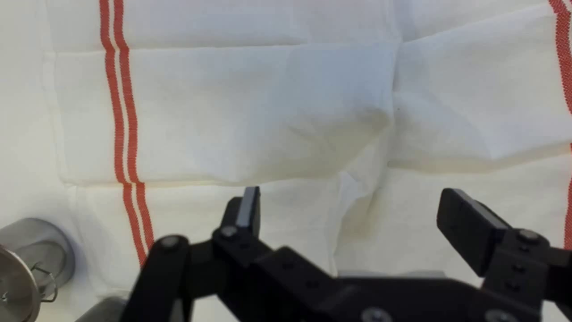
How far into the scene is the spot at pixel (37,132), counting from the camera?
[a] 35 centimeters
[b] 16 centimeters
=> a
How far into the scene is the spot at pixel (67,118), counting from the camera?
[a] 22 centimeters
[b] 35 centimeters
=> b
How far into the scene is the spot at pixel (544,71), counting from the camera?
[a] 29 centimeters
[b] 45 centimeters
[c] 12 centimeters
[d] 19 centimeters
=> a
